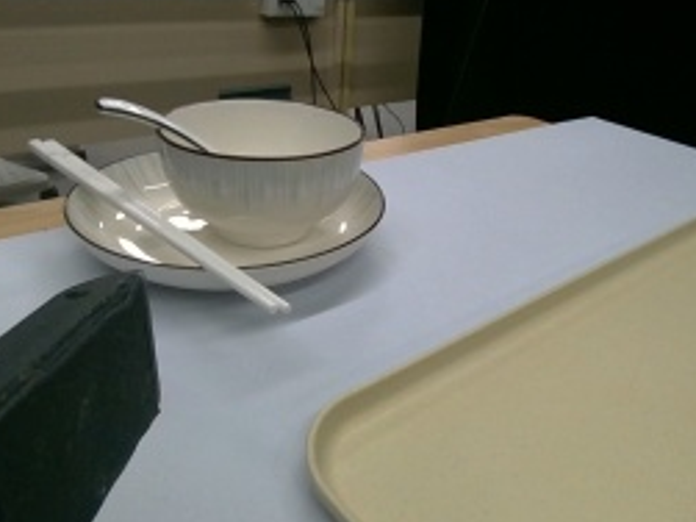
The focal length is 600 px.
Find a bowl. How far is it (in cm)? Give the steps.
Location: (264, 184)
Endpoints: (167, 173), (359, 173)
Apparent span = 359 - 167 = 192 px
True span ≈ 10.0 cm
Depth = focal length × true span / apparent span = 600 × 10.0 / 192 = 31.2 cm
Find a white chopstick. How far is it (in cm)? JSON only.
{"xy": [140, 215], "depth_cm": 30.6}
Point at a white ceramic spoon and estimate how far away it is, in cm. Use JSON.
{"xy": [112, 106], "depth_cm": 29.9}
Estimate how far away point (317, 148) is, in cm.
37.5
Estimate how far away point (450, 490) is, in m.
0.209
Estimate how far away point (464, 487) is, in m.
0.210
